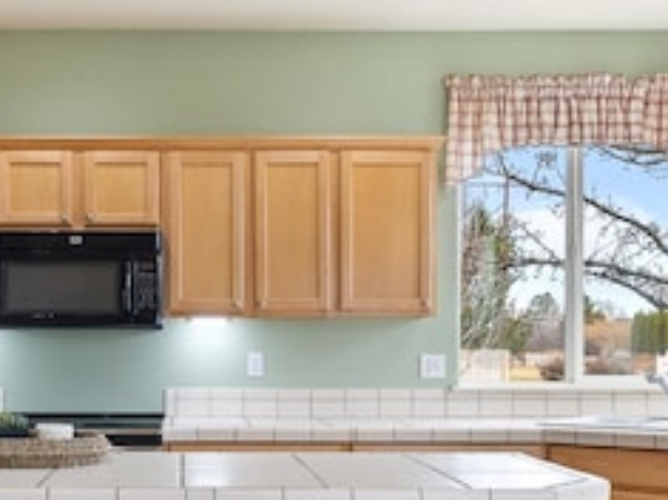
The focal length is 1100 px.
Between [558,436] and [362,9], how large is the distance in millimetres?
1964

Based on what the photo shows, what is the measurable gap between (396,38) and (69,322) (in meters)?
1.99

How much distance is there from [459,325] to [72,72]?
2116 millimetres

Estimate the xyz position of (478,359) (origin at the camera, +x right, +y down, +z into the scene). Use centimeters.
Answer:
(66, 52, 525)

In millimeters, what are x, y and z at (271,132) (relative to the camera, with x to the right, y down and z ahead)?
(-297, -531, 5098)

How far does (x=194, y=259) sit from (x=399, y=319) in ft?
3.28

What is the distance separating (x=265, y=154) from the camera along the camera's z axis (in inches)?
188

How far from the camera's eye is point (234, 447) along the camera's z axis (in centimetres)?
440

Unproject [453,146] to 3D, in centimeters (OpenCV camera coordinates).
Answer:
(51, -45, 516)

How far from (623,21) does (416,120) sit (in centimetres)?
97

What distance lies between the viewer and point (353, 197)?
4.81m

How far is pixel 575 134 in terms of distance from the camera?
5.21 m

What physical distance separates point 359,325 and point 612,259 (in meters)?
1.22

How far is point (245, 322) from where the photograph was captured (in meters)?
5.01

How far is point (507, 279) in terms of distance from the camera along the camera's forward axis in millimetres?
5309

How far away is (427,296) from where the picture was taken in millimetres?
4831

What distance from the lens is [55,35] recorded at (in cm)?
498

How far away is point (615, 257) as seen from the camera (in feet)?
17.6
